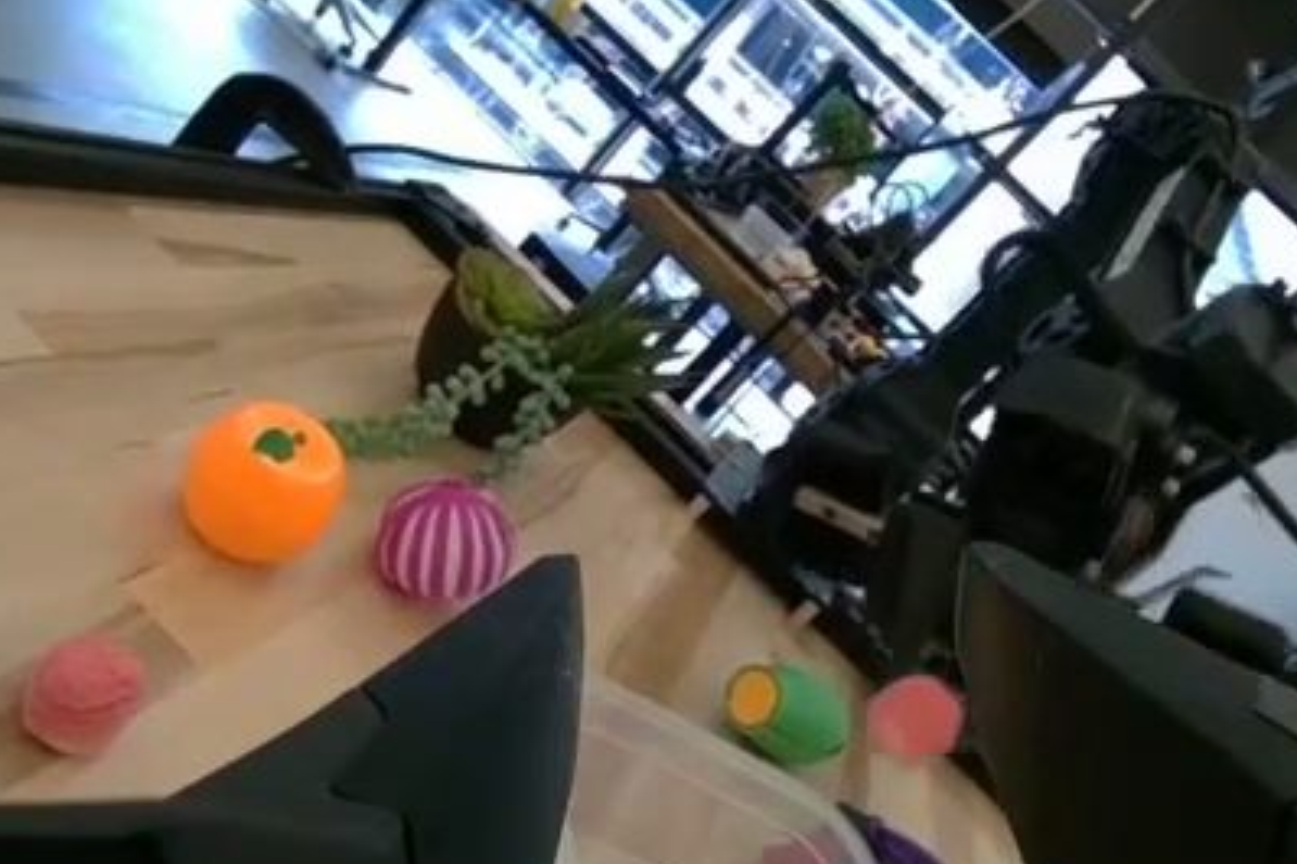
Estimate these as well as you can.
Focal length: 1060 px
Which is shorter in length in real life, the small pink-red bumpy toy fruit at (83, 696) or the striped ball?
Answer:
small pink-red bumpy toy fruit
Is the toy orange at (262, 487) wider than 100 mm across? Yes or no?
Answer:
No.
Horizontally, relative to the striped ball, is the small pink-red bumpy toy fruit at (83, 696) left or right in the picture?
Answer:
left
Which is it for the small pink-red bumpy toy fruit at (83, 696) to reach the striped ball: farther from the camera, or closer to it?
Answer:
farther
